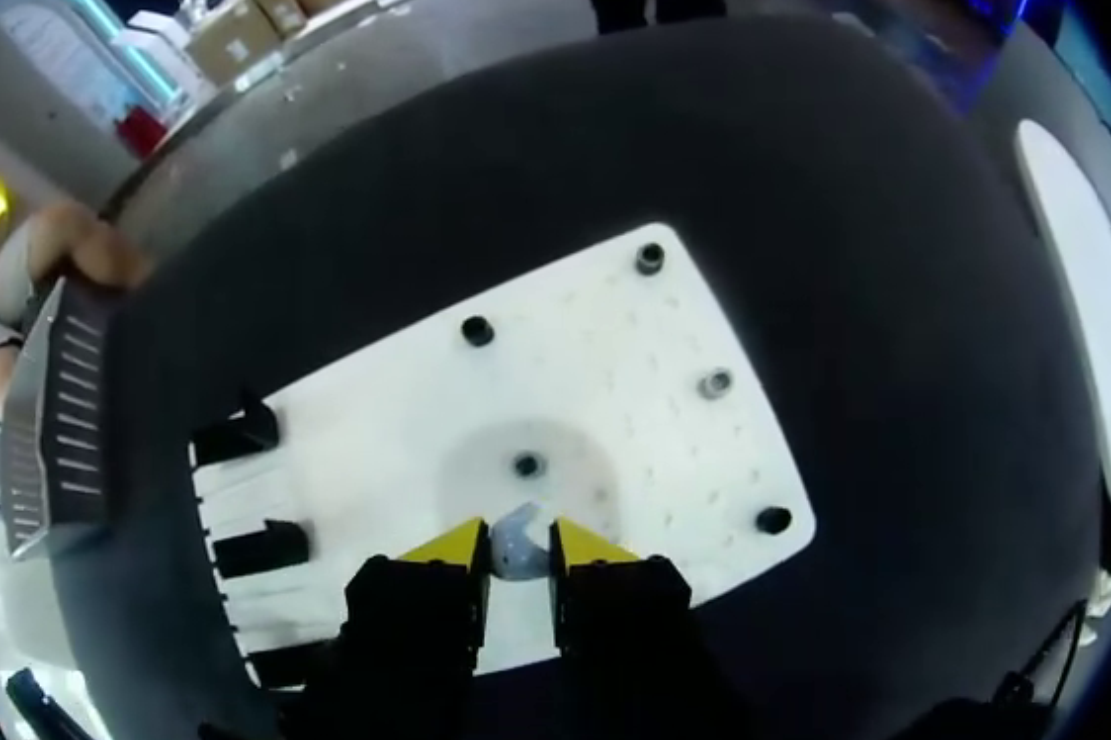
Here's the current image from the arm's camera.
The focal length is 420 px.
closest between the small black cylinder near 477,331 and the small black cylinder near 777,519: The small black cylinder near 777,519
